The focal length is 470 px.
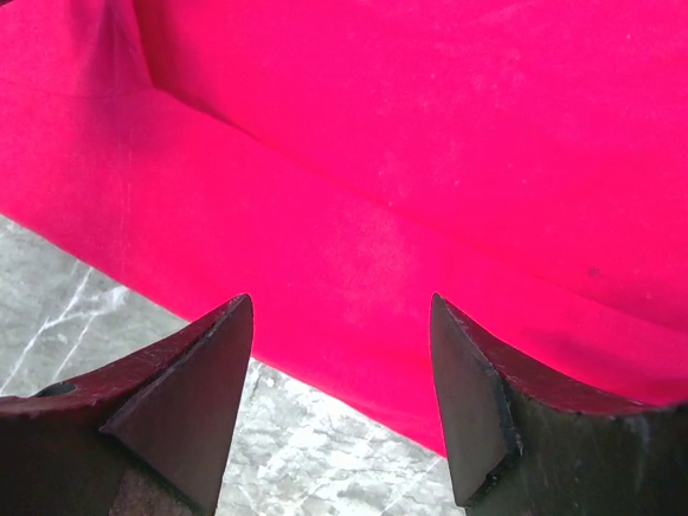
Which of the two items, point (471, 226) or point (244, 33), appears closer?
point (471, 226)

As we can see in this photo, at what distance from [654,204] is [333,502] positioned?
0.241 metres

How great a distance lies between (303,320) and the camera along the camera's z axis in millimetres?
274

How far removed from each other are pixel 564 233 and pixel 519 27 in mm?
111

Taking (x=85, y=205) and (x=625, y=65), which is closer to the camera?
(x=625, y=65)

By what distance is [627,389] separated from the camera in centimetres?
23.2

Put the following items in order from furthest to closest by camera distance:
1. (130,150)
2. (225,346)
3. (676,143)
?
(130,150) > (676,143) > (225,346)

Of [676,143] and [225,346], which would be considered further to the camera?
[676,143]

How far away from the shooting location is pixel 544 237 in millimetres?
240

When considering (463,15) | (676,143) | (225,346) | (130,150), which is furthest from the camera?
(130,150)

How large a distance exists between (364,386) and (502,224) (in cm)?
11.8

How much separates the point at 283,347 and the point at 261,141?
124 mm

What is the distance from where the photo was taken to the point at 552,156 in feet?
0.779

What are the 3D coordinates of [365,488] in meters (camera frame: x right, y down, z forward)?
(0.012, 0.134, 0.271)

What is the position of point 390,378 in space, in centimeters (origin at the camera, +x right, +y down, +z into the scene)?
(2.6, 6.7, 26.2)

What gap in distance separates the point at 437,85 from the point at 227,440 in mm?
208

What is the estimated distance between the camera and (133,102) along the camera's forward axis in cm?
30.0

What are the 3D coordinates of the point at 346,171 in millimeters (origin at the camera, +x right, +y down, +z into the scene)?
(1, -50, 266)

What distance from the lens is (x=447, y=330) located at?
11.8cm

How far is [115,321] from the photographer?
313 mm

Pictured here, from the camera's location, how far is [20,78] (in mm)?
325

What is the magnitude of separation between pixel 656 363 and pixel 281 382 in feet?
0.668

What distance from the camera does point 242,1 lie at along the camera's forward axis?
0.280 metres
